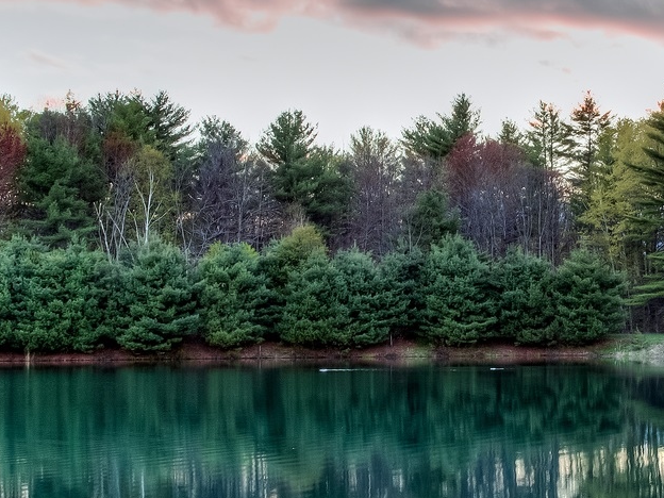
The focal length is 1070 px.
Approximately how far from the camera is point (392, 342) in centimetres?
4734

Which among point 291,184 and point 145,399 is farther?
point 291,184

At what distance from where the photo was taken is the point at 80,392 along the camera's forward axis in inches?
1203

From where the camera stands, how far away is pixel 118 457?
16840 millimetres

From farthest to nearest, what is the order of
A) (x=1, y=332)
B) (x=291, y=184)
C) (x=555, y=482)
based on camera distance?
1. (x=291, y=184)
2. (x=1, y=332)
3. (x=555, y=482)

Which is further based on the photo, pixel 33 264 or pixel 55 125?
pixel 55 125

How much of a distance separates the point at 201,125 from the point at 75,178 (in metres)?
12.1

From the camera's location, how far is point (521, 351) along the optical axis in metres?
46.2

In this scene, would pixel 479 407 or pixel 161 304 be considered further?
pixel 161 304

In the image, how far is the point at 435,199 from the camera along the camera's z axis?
54.0m

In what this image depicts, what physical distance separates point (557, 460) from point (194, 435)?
6.78 m

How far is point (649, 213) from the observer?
49688mm

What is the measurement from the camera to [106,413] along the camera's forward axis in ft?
78.8

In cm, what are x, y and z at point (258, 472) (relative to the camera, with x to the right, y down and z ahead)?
(-98, 310, 1516)

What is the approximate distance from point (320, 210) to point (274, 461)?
4531cm

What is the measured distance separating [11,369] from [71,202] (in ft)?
48.5

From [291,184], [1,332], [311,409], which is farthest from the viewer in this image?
[291,184]

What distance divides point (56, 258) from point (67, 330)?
9.60ft

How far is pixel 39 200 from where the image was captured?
56.1 m

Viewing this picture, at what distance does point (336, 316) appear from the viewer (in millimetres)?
45631

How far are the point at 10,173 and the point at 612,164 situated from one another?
3038 centimetres

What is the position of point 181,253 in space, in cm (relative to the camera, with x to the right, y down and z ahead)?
(-597, 31, 4727)

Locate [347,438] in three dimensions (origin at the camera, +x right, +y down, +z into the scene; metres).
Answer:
(0.29, 3.32, 18.90)
